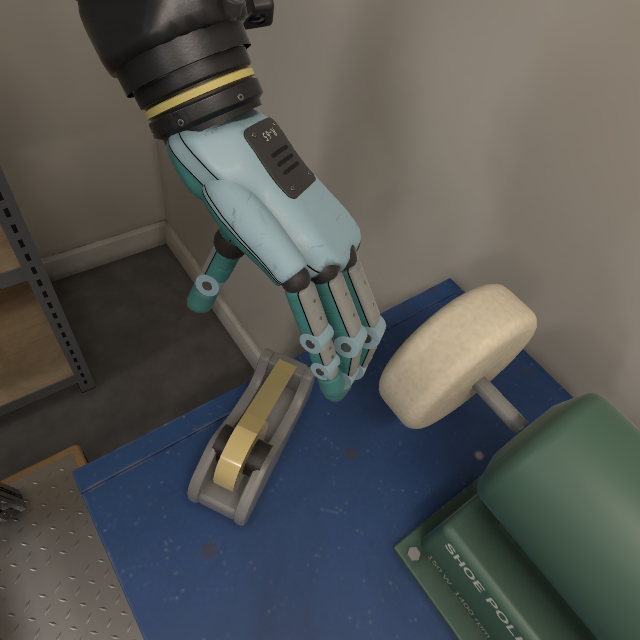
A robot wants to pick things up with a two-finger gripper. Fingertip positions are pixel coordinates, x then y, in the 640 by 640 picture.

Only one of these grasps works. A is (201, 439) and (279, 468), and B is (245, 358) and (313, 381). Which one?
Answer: A

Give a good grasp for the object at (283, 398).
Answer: [[219, 408], [293, 443]]

